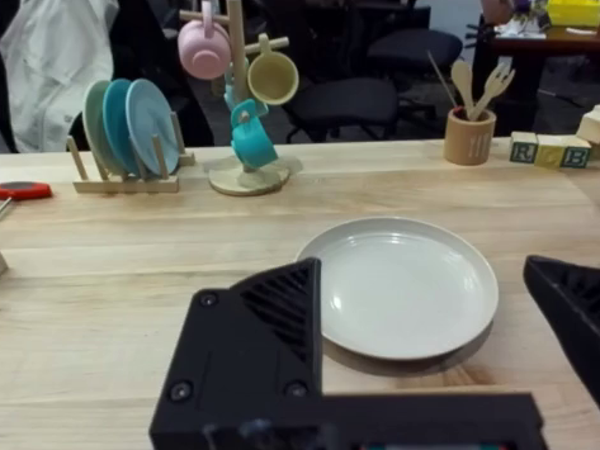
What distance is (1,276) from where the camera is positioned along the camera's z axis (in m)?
0.445

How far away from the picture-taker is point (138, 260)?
0.450 m

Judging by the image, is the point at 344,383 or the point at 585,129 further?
the point at 585,129

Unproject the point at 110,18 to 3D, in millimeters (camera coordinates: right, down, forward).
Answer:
(-424, -466, 1067)

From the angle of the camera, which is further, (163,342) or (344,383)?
(163,342)

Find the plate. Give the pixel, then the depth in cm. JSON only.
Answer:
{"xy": [400, 288], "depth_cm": 40.3}

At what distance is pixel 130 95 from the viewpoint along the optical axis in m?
0.519

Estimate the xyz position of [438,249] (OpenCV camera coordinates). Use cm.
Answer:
(13.4, 2.3, 44.1)

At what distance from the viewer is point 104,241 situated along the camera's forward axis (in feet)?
1.561

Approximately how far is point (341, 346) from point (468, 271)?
14.9cm

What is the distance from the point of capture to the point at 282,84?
506 mm

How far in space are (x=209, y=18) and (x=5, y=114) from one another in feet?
3.159

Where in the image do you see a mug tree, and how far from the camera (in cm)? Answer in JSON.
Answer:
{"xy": [242, 104], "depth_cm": 50.9}

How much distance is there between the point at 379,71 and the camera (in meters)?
2.061

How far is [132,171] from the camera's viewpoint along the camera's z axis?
54.9cm

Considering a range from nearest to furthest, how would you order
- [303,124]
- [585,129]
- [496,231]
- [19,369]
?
[19,369] → [496,231] → [585,129] → [303,124]

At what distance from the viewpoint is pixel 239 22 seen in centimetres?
47.3

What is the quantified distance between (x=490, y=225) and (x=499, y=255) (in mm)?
46

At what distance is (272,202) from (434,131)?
81.63 inches
